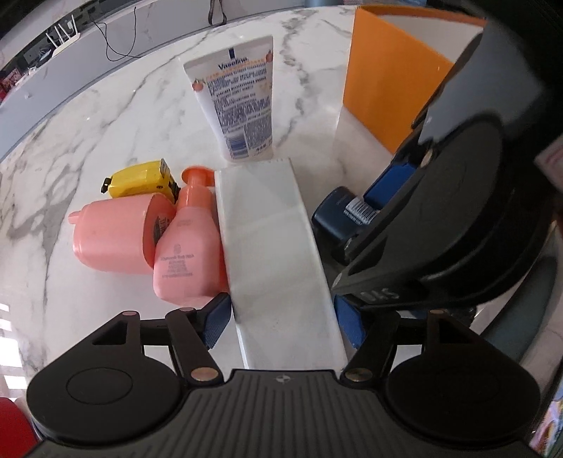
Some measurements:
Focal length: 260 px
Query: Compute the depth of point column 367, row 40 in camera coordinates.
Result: ~0.161 metres
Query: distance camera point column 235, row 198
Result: ~0.174 metres
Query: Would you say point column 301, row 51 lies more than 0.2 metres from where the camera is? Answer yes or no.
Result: Yes
